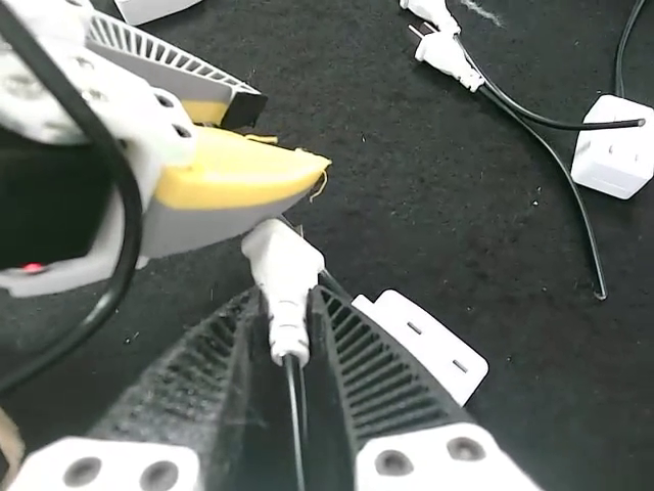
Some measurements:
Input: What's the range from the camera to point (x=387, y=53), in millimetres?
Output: 267 millimetres.
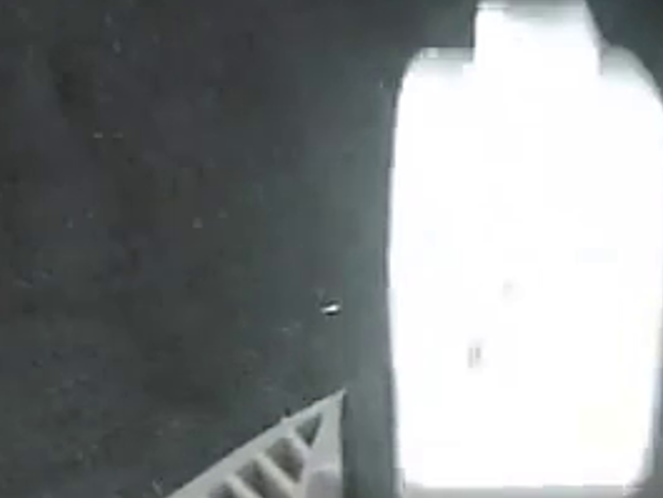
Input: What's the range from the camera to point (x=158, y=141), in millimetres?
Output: 141 millimetres.
